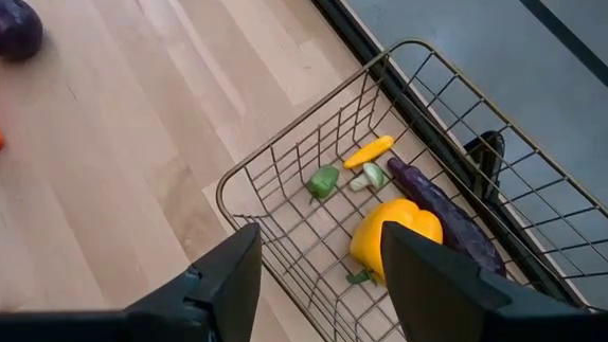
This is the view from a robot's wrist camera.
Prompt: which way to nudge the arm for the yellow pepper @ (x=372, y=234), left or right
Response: Right

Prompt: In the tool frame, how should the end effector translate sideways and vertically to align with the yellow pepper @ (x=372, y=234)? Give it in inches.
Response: 2.7in right, then 3.7in down

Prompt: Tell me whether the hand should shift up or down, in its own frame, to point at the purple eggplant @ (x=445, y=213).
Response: Down

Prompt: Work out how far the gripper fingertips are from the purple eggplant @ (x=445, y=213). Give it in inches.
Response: About 10.6in

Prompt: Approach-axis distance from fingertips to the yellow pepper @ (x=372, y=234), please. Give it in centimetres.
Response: About 17.3cm

